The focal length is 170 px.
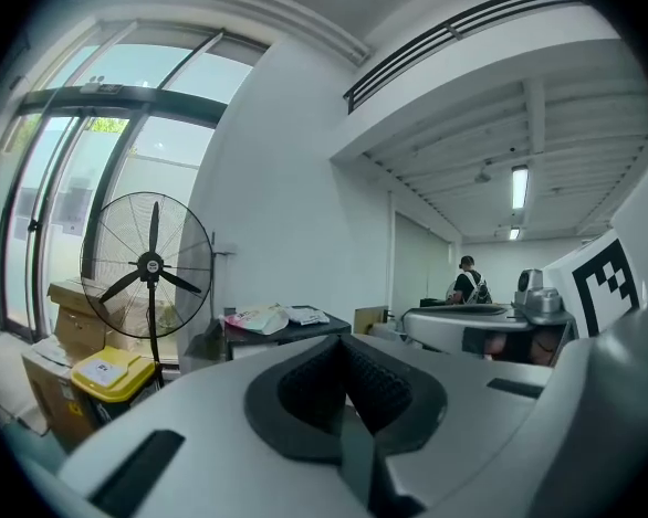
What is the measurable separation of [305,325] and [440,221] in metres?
3.983

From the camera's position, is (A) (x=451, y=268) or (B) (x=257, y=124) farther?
(A) (x=451, y=268)

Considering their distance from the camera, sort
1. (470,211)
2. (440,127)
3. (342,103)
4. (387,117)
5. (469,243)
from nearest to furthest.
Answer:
(387,117), (440,127), (342,103), (470,211), (469,243)

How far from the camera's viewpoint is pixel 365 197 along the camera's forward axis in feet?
6.532

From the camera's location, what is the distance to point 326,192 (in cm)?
164.8

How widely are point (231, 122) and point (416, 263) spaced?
343.3 centimetres

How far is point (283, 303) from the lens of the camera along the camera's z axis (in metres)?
1.371

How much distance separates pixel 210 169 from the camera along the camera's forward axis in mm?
1042

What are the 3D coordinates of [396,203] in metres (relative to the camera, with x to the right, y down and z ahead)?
(1.135, -0.877, 2.418)

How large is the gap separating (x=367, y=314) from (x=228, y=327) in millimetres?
1638

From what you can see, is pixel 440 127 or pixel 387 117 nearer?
pixel 387 117

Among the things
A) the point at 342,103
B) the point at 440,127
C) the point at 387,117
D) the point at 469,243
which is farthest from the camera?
the point at 469,243

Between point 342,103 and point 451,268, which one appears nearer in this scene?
point 342,103

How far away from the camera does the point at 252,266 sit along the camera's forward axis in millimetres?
1242

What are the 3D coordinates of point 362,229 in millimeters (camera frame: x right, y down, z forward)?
(453, -358, 1936)

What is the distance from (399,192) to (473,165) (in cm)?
113.6

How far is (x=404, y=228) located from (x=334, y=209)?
1668 mm

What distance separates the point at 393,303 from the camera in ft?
8.043

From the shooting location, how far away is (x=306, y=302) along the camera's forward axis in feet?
4.903

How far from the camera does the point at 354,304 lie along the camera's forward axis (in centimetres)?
182.7

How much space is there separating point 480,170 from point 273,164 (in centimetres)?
257.3

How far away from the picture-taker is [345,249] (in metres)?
1.775

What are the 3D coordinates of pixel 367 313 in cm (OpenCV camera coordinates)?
(52.5, 66.1, 192.9)
